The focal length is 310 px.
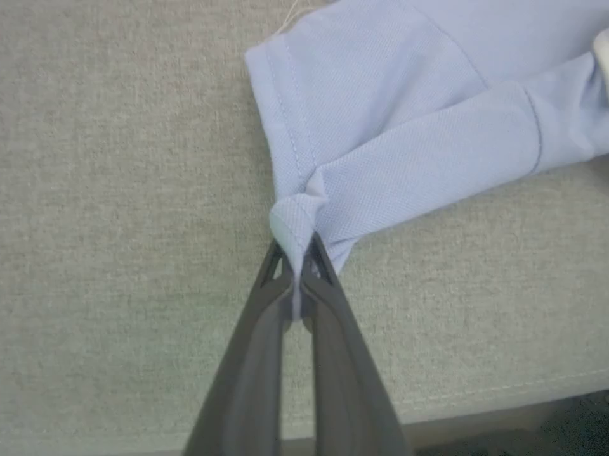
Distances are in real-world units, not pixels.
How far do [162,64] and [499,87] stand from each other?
0.148 meters

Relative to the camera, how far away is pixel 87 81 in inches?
5.04

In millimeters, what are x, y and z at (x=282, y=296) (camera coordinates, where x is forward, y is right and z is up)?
(76, -5, -17)

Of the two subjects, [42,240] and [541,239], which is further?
[541,239]

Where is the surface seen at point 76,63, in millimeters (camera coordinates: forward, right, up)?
(128, -103, 75)

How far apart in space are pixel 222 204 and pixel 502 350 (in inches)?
5.89

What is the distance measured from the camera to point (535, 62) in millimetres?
152

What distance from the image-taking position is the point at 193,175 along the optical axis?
13.1 cm

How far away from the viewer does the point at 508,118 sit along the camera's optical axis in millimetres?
129

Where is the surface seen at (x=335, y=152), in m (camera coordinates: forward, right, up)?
(0.130, 0.013, 0.032)

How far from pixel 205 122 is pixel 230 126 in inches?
0.44

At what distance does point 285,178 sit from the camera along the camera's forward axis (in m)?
0.123

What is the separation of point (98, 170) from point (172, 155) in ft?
0.107

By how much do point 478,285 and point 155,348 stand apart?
0.148 meters

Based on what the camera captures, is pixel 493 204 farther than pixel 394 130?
Yes

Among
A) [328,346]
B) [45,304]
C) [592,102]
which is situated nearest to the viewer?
[328,346]

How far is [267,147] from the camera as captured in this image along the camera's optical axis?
135 millimetres

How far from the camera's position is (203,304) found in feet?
0.431

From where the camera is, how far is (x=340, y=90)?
0.130 metres

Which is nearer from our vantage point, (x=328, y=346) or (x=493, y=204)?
(x=328, y=346)

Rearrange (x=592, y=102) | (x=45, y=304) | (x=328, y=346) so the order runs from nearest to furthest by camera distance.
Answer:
(x=328, y=346) < (x=45, y=304) < (x=592, y=102)

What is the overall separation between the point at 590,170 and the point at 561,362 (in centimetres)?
9.7

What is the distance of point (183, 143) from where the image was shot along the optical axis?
13.1 cm
